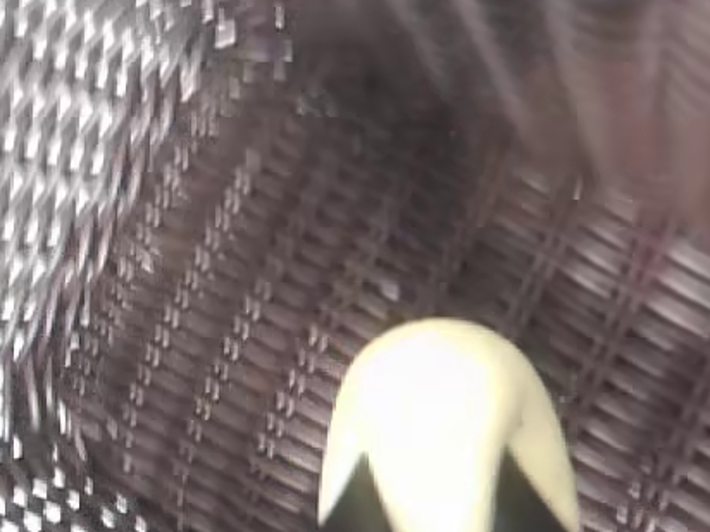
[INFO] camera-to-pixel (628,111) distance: 13.7cm
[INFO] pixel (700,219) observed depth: 16.9cm
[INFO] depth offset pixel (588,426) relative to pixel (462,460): 8.4cm
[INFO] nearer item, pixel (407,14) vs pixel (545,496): pixel (545,496)
